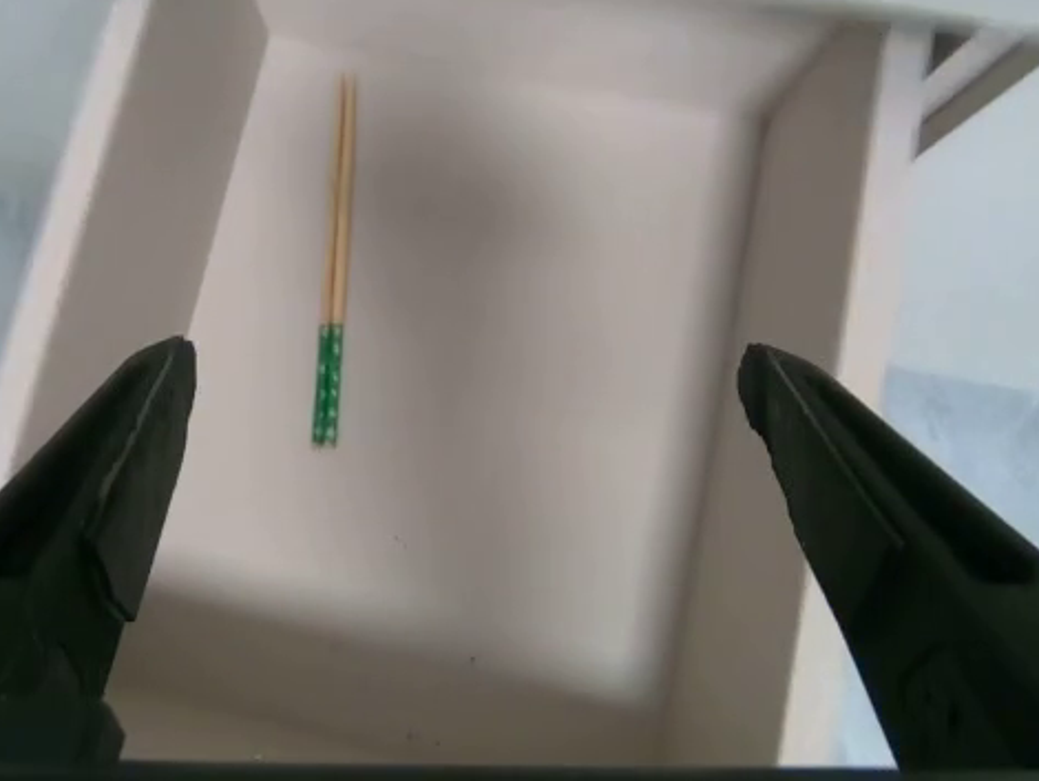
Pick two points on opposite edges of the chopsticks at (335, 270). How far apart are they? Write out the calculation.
Actual size: about 22.3 cm
Endpoints: (324, 446), (349, 75)
Size in the image = sqrt((349 - 324)^2 + (446 - 75)^2) = 372 px
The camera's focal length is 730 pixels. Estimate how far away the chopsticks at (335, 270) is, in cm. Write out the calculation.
Depth = focal length * actual size / size in the image = 730 * 22.3 / 372 = 43.8 cm
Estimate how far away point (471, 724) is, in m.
0.41
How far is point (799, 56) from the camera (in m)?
0.36
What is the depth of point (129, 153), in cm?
32.7
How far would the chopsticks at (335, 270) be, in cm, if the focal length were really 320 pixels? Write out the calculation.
Depth = focal length * actual size / size in the image = 320 * 22.3 / 372 = 19.2 cm
